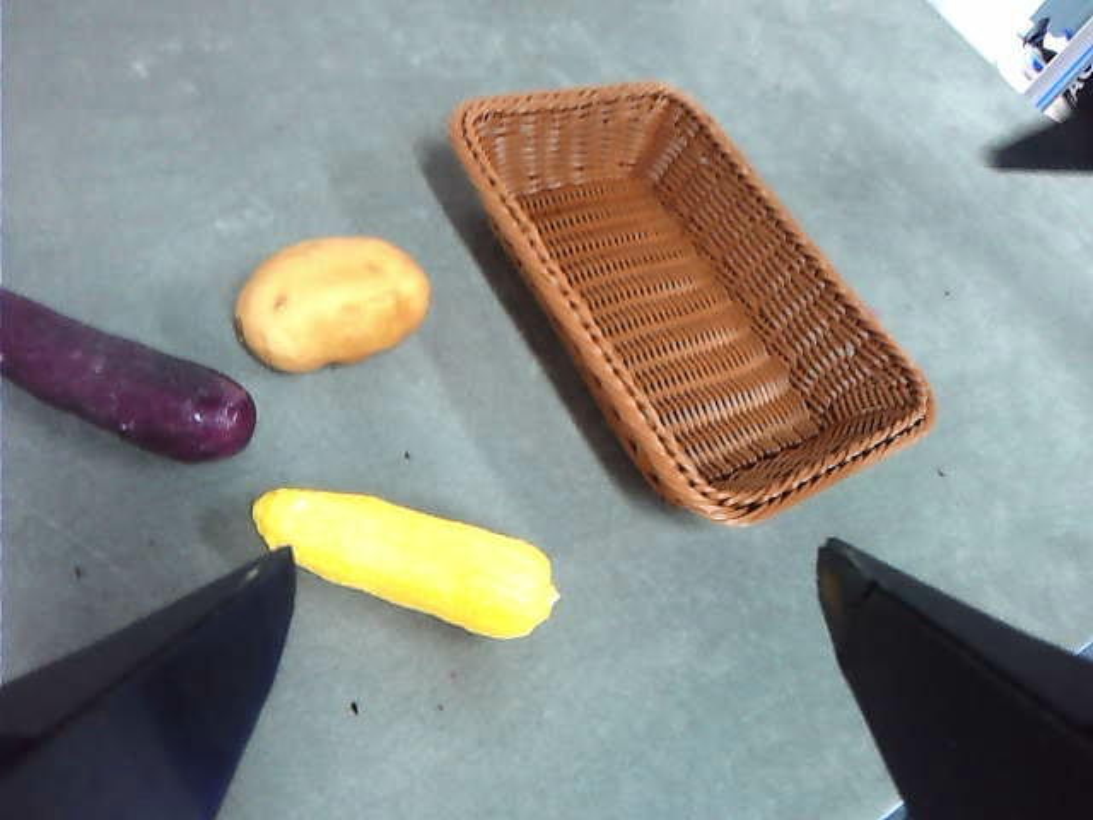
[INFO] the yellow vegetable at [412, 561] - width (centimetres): 4.0
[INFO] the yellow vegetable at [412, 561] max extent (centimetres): 13.5
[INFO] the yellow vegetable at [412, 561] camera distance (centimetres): 32.2
